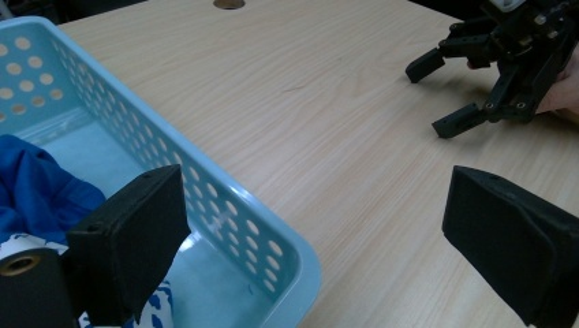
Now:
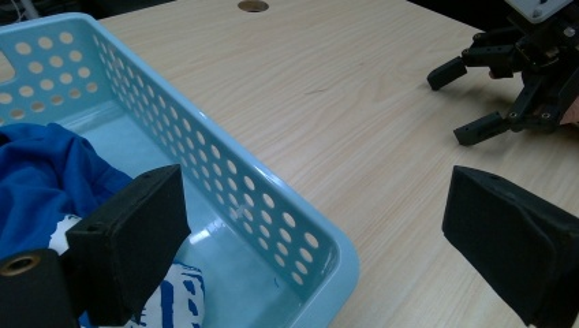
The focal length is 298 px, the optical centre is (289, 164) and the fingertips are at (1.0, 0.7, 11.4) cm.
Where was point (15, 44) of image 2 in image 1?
out of view
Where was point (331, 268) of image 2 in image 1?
[294, 276]
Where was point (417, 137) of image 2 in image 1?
[395, 131]
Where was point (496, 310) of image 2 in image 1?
[475, 306]
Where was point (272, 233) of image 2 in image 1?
[240, 240]
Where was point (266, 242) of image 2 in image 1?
[237, 249]
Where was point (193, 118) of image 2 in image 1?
[153, 125]
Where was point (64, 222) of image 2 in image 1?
[11, 242]
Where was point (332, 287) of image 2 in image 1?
[295, 295]
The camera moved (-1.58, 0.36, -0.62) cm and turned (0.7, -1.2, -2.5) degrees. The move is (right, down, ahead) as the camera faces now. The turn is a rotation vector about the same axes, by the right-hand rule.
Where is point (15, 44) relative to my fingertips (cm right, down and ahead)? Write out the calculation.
Match in image 1: out of view, so can't triangulate
Estimated depth ~ 22.4 cm
Right of the camera ~ -20.8 cm
Down from the camera ~ -9.1 cm
Offset = (right, down, depth) - fingertips = (-20.8, -9.1, 22.4) - (1.0, 0.7, 11.4) = (-21.8, -9.8, 11.0) cm
Between the fingers? no
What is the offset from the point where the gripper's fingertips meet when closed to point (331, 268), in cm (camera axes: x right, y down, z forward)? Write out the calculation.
Match in image 1: (294, 276)
Lens distortion: small
Corrected for the turn = (294, 276) rotated by (-0.7, 1.2, 2.5) degrees = (295, 280)
Parallax in x = 295 - 331 = -36 px
Pixels from centre = 295 - 289 = 6 px
Depth = (focal length * move right - pixels from centre * move ahead) / parallax = (298 * (-1.58) - 6 * (-0.62)) / (-36) = (-470.84 - (-3.72)) / (-36) = -467.12 / (-36) = 13.0 cm
Right of the camera = (x - centre x) * depth / focal length = (331 - 289) * 13.0 / 298 = 1.8 cm
Down from the camera = (y - centre y) * depth / focal length = (268 - 164) * 13.0 / 298 = 4.5 cm
Offset = (right, down, depth) - fingertips = (1.8, 4.5, 13.0) - (1.0, 0.7, 11.4) = (0.8, 3.8, 1.6) cm
Between the fingers? no
